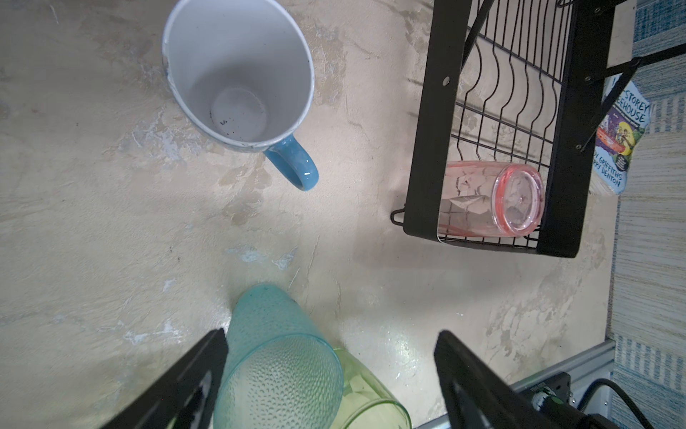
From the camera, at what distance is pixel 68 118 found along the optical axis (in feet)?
0.61

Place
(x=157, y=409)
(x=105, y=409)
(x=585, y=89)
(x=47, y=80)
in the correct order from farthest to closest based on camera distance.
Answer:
(x=585, y=89) > (x=105, y=409) > (x=47, y=80) > (x=157, y=409)

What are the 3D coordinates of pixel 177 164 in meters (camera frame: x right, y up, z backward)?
(-0.137, 0.037, -0.215)

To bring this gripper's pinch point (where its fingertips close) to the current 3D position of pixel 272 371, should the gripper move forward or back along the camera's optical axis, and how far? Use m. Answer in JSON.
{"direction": "forward", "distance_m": 0.047}

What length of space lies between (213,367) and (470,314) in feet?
1.30

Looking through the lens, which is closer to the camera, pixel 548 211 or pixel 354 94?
pixel 354 94

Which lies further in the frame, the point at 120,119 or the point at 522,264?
the point at 522,264

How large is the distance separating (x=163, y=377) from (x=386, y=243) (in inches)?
10.29

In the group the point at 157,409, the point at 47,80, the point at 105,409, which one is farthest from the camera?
the point at 105,409

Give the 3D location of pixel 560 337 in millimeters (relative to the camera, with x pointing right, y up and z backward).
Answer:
(456, -240, -476)

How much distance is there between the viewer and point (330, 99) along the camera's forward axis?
263mm

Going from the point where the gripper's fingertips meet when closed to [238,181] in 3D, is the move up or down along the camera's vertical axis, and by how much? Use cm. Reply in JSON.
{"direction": "up", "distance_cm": 7.5}

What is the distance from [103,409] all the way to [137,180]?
0.19 m

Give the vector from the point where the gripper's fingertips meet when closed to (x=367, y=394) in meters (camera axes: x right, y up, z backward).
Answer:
(0.031, -0.101, -0.113)

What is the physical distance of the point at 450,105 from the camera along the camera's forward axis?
244 millimetres

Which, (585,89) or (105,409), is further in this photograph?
(585,89)

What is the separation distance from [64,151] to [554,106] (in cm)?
62.5

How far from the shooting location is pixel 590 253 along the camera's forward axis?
0.50 m

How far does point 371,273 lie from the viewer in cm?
29.8

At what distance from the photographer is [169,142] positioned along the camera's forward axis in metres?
0.21

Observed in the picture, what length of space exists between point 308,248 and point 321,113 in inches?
5.47

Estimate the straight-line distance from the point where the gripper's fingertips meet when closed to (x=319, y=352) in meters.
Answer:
0.07

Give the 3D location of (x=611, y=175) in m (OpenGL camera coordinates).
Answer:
(0.527, 0.058, -0.451)

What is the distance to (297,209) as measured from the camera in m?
0.26

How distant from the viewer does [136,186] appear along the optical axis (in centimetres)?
20.5

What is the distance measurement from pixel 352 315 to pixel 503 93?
14.38 inches

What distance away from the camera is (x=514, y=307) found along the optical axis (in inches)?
16.23
